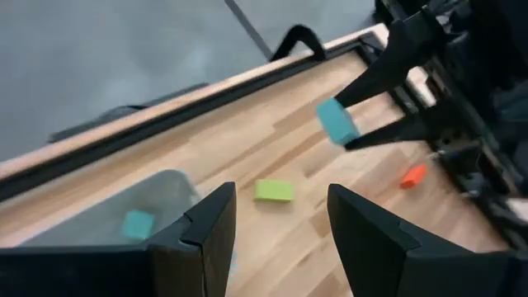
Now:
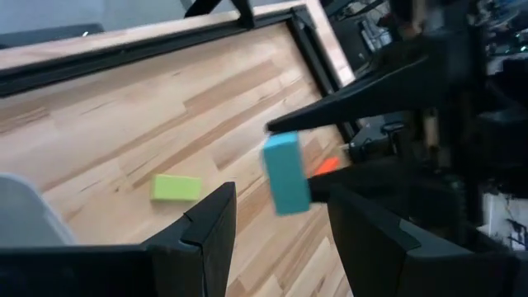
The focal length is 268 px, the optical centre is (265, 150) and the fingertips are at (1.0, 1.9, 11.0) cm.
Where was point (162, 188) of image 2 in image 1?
[263, 190]
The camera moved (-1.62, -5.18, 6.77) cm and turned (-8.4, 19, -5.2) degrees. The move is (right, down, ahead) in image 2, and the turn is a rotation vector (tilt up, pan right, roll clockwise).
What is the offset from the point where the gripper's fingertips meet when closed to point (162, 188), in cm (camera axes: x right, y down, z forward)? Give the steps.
Same point in image 1: (263, 190)
Lens distortion: small
With the camera's turn undone = (263, 190) rotated by (8.4, -19, 5.2) degrees = (169, 147)
Parallax in y = 147 − 188 = -41 px
Pixels from centre = 147 − 150 = -3 px
Depth = (focal length × move down − pixels from centre × move ahead) / parallax = (268 × (-5.18) − (-3) × 6.77) / (-41) = (-1388.24 − (-20.31)) / (-41) = -1367.93 / (-41) = 33.4 cm
Right of the camera = (x − centre x) × depth / focal length = (162 − 265) × 33.4 / 268 = -12.8 cm
Down from the camera = (y − centre y) × depth / focal length = (188 − 150) × 33.4 / 268 = 4.7 cm
Offset = (right, down, depth) − fingertips = (-12.8, 4.7, 33.4) − (1.0, 1.9, 11.0) = (-13.8, 2.8, 22.4) cm
Would closing now pinch that exact spot? no
